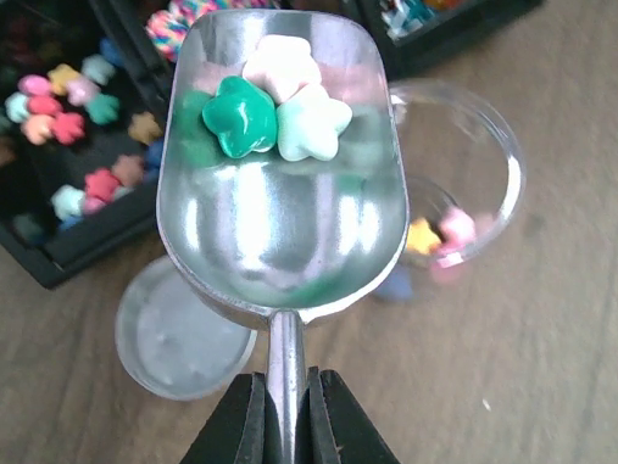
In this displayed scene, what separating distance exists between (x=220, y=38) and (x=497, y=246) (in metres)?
0.21

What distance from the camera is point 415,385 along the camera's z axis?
10.68 inches

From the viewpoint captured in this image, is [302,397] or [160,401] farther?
[160,401]

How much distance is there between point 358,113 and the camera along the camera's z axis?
0.447 ft

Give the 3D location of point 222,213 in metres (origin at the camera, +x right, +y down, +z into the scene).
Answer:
(-0.021, -0.005, 0.117)

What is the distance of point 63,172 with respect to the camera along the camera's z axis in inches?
13.15

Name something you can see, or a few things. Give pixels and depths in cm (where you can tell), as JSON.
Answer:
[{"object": "metal scoop", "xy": [280, 224], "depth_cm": 11.9}, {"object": "clear round jar", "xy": [473, 163]}, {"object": "round lid", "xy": [182, 339], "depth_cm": 29.0}]

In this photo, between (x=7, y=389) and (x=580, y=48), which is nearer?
(x=7, y=389)

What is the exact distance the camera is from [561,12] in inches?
13.41

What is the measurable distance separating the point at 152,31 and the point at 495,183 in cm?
26.8

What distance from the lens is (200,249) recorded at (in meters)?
0.11

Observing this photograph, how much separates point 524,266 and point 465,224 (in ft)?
0.15

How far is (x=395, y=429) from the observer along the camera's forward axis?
265 millimetres

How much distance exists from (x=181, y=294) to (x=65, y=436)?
0.11 m

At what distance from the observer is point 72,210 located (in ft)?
1.02

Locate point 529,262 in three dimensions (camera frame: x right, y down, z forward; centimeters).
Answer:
(13.0, 1.8, 28.7)

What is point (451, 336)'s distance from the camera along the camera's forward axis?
27.8 centimetres

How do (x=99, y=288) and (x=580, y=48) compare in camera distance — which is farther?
(x=580, y=48)
